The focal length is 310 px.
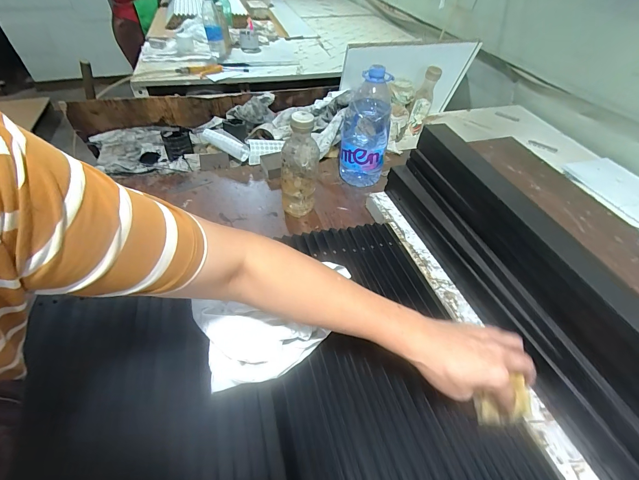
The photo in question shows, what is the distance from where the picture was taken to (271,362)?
0.38 metres

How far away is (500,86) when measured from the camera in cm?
116.7

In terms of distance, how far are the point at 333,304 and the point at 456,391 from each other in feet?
0.51

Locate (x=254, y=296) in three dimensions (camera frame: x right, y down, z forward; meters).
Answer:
(-0.067, 0.058, 0.317)

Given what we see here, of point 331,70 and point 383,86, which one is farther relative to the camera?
point 331,70

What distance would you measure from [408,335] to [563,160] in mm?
855

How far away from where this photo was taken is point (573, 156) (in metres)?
0.86

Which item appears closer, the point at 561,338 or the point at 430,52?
the point at 561,338

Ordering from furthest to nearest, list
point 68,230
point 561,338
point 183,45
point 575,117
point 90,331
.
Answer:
point 183,45
point 575,117
point 90,331
point 561,338
point 68,230

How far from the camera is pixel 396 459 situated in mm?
333

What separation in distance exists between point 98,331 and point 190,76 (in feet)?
3.44

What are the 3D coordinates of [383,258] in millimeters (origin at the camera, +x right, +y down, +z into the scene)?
(111, 33, 535)

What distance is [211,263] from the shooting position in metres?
0.28

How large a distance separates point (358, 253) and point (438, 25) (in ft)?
4.35

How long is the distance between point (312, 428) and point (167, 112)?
2.911 ft

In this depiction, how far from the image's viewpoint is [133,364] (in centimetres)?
39.9

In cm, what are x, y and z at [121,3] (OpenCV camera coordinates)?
(-113.4, -135.0, 176.5)

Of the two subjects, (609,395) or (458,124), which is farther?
(458,124)

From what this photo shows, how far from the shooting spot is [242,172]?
2.505 ft

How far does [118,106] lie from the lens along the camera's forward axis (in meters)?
0.82

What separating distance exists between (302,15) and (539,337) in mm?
2252

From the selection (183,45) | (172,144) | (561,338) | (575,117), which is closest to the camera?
(561,338)

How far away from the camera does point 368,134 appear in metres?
0.67
